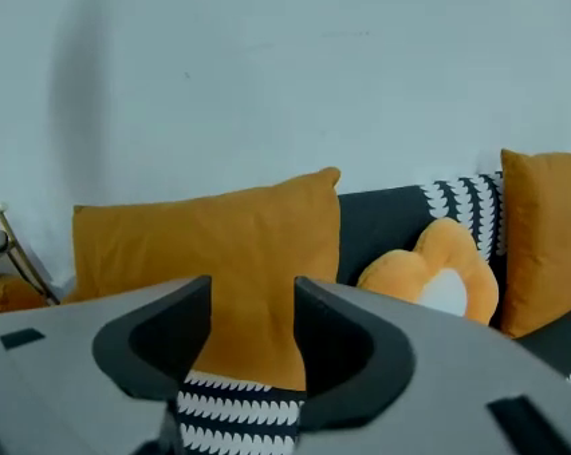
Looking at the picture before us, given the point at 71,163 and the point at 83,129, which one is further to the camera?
the point at 71,163

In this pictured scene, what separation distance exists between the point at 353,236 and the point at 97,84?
61.1cm

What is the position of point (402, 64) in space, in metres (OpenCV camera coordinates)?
(0.217, -0.266, 0.261)

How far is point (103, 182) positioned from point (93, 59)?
0.29 m

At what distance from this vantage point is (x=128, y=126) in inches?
12.04

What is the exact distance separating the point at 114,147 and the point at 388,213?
0.58 m

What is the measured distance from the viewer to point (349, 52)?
0.833 feet

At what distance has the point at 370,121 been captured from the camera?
1.039ft

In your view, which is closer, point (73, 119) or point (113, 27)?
point (113, 27)

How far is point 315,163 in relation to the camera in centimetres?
35.8

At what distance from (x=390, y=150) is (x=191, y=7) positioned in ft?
1.47

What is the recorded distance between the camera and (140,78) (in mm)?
256

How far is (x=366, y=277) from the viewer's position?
327mm

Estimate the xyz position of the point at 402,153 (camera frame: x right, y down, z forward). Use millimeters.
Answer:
(226, -131, 348)

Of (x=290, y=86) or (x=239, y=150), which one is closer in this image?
(x=290, y=86)

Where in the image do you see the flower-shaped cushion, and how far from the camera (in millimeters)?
(434, 275), 311 millimeters

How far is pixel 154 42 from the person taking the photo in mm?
221

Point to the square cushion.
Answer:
(555,234)

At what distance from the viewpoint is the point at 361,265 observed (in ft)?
1.25
